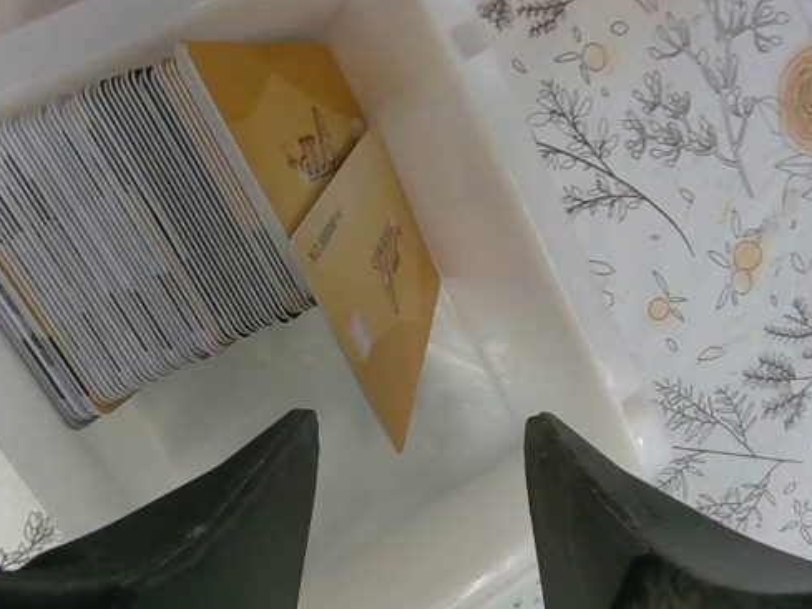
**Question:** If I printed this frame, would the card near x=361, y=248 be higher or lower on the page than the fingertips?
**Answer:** Higher

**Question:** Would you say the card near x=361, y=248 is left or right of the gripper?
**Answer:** Left

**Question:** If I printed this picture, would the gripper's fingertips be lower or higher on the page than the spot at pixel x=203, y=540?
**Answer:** Higher

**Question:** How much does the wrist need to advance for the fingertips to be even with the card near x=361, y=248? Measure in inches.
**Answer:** Approximately 1.7 in

